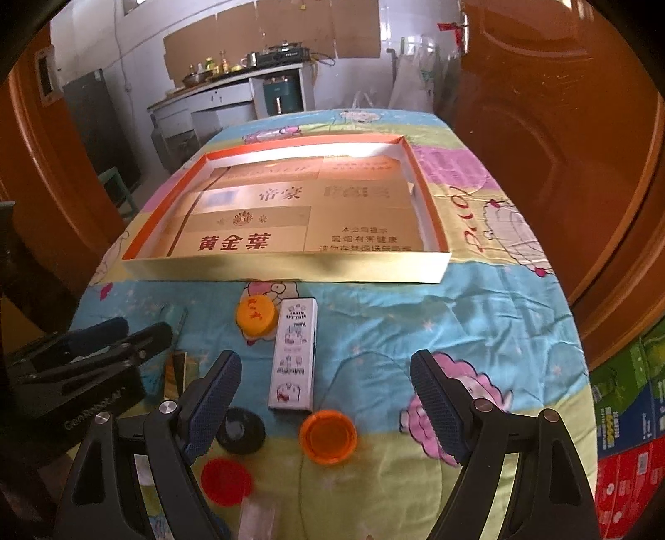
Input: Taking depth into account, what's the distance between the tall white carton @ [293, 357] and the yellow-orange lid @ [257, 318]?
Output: My estimate is 40 mm.
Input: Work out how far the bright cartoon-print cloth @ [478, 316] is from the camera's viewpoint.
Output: Maybe 164 mm.
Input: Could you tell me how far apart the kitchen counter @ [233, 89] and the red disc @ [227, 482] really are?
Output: Roughly 1826 mm.
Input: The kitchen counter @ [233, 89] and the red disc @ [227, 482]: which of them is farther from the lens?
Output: Probably the kitchen counter.
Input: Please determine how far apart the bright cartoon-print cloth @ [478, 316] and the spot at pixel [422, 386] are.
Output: Straight line: 99 mm.
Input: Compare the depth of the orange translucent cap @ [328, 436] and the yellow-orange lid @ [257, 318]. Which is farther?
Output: Looks like the yellow-orange lid.
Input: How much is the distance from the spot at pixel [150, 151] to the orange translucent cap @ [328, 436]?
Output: 2990 mm or so.
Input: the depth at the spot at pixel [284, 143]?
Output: Around 320 mm.
